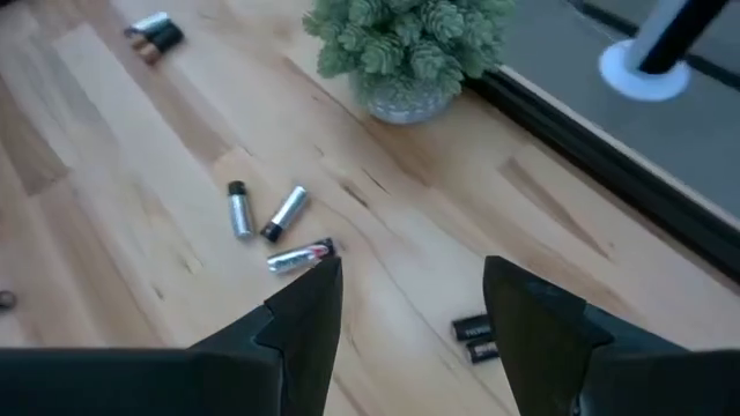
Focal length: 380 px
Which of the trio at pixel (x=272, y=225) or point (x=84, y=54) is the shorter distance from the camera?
The trio at pixel (x=272, y=225) sits closer.
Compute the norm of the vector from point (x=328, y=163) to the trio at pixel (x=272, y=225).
About 7.3 centimetres apart.
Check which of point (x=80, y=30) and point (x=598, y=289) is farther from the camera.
It would be point (x=80, y=30).
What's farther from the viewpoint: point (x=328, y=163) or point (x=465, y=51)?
Point (x=328, y=163) is further away.
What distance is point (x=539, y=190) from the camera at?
29.2 centimetres or so.
